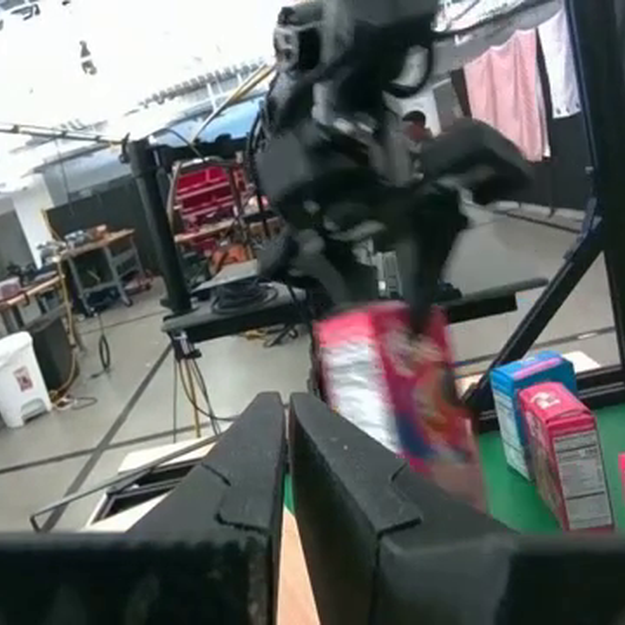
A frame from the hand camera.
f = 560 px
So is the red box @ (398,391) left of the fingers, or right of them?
Right
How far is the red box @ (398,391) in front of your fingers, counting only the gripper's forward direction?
~17.6 cm
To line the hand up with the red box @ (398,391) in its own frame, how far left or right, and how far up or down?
Right 7.8 cm, down 8.6 cm
